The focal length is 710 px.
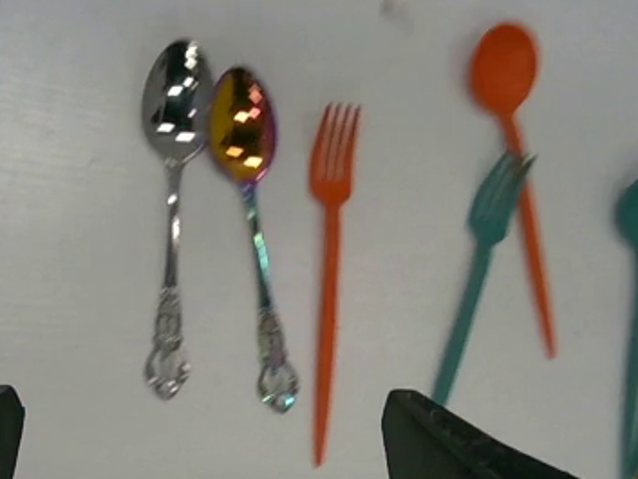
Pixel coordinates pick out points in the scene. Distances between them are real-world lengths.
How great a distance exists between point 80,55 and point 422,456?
26.9 centimetres

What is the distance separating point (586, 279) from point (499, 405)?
0.086 metres

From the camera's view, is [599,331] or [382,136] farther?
[599,331]

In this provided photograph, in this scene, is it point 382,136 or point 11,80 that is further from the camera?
point 382,136

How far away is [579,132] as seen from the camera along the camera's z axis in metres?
0.411

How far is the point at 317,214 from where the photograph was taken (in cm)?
35.6

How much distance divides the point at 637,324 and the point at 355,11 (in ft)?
0.751

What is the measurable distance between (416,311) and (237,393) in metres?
0.102

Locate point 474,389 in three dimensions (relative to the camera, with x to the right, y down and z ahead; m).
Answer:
(0.081, 0.079, 0.377)

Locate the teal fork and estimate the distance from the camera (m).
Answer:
[474, 293], 0.379 m

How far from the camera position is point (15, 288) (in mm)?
305

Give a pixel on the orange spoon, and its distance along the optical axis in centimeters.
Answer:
(503, 65), 38.1 centimeters

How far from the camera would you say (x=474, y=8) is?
395 mm

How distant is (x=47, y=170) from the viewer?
31.4 cm

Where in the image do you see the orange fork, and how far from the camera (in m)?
(329,275), 0.352 m

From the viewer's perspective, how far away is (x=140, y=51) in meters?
0.334

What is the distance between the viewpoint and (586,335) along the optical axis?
0.402 m

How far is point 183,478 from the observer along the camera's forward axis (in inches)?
12.68

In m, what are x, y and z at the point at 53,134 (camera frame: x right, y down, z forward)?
(-0.121, -0.048, 0.317)

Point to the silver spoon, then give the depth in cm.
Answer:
(174,219), 33.1 cm

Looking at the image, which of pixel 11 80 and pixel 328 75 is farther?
pixel 328 75
